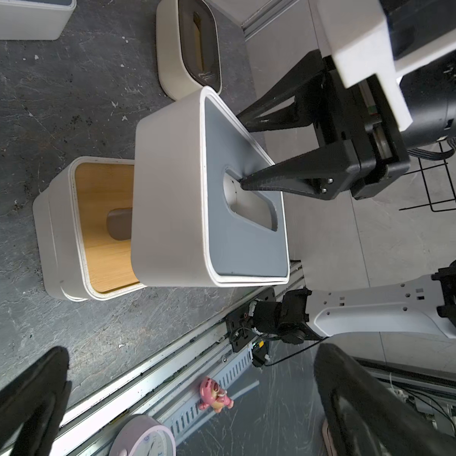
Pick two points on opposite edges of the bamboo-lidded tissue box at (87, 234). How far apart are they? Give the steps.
Actual span ≈ 11.5 cm
Edges: (80, 157), (93, 299)
Apparent span = √((93 − 80)² + (299 − 157)²) = 143 px
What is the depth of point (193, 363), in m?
0.435
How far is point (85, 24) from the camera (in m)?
0.386
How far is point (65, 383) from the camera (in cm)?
9.6
